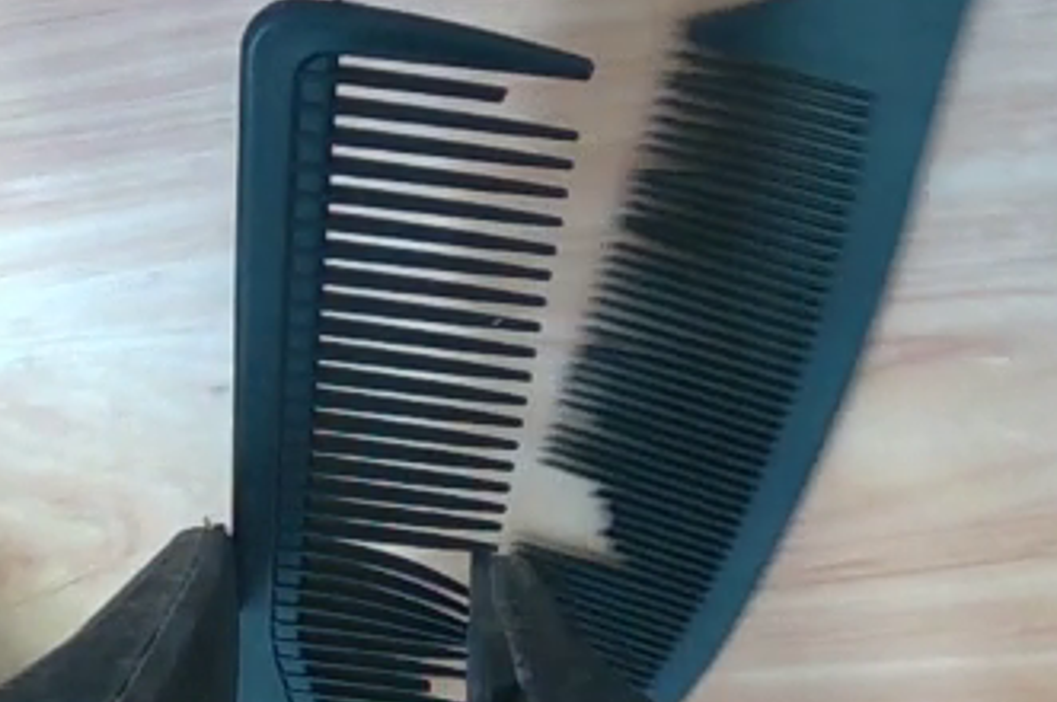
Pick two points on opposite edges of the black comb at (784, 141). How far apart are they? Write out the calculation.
Real size ~ 3.3 cm
Edge pixels: (662, 100), (913, 186)
Apparent size = sqrt((913 - 662)**2 + (186 - 100)**2) = 265 px
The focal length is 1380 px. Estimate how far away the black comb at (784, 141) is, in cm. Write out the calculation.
Depth = focal length * real size / apparent size = 1380 * 3.3 / 265 = 17.2 cm
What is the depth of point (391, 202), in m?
0.127
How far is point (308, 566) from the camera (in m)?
0.147
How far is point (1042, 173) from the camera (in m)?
0.165
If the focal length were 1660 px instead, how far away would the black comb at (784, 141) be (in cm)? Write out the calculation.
Depth = focal length * real size / apparent size = 1660 * 3.3 / 265 = 20.7 cm
